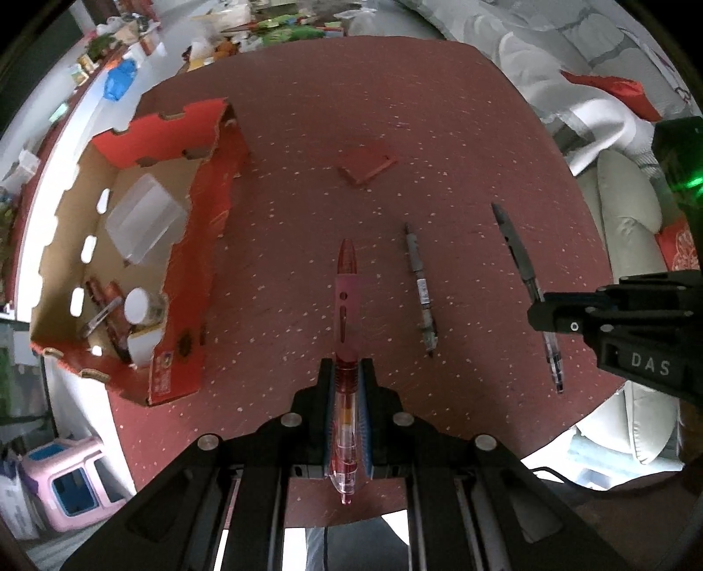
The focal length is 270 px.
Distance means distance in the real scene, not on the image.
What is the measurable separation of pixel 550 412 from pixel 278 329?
33.9 centimetres

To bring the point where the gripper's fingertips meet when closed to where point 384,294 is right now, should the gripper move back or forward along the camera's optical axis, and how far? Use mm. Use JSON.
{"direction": "forward", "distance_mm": 130}

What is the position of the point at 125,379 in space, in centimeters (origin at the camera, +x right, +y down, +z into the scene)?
(-20.1, 7.4, 17.8)

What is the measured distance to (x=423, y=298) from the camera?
25.7 cm

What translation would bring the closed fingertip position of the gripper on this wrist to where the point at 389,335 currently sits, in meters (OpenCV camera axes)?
(0.043, 0.000, 0.123)

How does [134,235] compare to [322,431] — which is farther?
[134,235]

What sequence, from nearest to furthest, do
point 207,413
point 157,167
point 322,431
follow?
point 322,431
point 207,413
point 157,167

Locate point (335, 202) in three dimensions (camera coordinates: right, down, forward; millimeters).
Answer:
(-10, -102, 275)

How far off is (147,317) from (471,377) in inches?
12.46

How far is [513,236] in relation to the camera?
0.146 metres

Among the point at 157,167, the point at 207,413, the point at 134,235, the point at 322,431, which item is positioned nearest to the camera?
the point at 322,431

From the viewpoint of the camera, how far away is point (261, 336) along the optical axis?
0.818 feet

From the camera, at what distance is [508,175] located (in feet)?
0.965

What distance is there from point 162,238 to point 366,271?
0.647 feet

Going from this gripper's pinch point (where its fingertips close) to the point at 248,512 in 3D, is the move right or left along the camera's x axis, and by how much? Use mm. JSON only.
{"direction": "left", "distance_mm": 22}

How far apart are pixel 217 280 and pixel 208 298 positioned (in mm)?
21

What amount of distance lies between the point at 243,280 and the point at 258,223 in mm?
63

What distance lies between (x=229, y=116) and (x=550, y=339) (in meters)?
0.332

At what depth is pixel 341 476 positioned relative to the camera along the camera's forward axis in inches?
4.65

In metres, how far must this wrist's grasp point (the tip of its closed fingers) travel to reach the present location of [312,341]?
0.123

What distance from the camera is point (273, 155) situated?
0.285 m

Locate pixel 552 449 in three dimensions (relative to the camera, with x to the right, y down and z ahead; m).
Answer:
(0.273, 0.198, 0.233)

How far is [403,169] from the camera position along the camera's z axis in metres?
0.286

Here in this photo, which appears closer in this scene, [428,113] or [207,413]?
[207,413]

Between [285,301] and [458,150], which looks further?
[458,150]

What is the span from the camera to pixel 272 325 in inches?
9.90

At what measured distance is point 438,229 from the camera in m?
0.274
